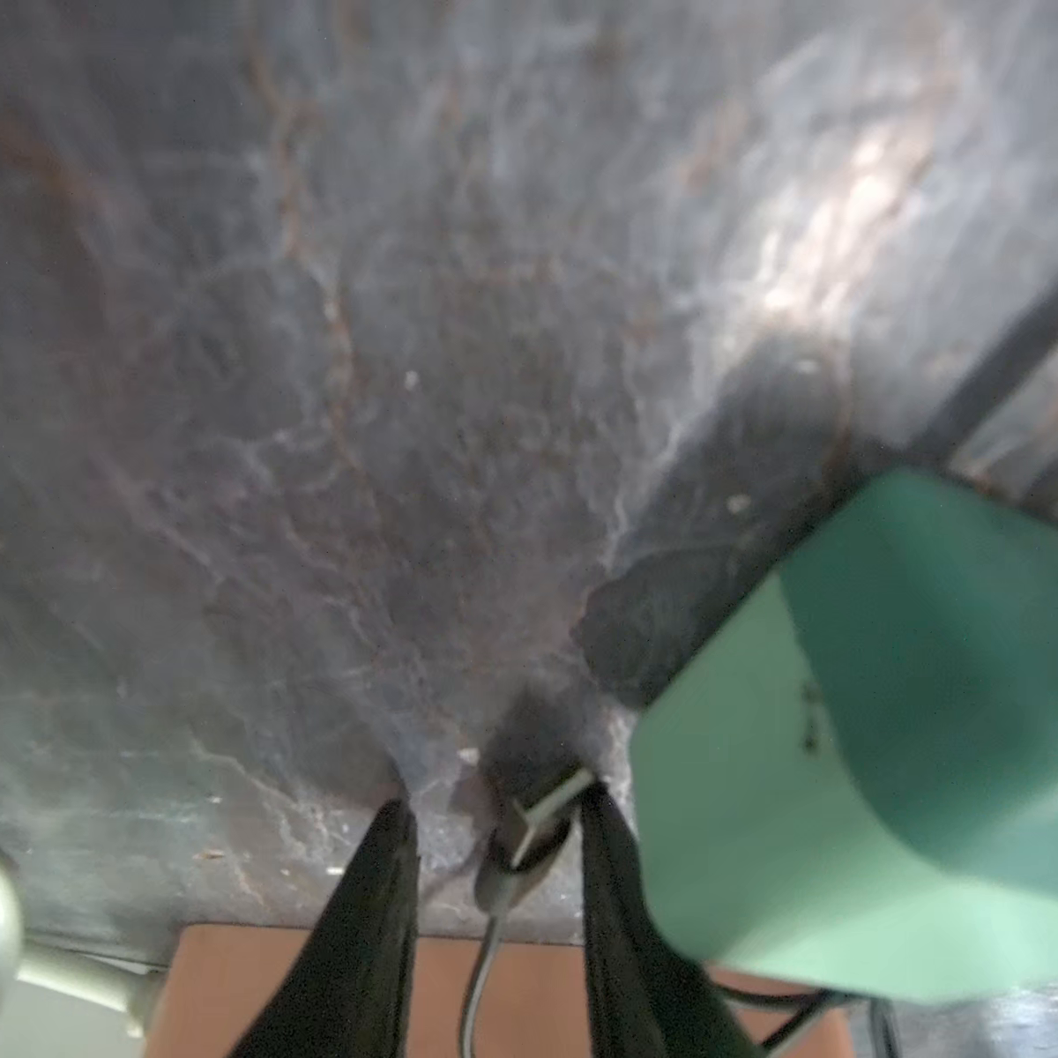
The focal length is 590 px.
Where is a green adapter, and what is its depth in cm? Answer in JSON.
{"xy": [955, 799], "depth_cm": 4.0}
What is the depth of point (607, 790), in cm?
9.2
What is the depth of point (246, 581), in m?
0.067
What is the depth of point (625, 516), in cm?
5.8
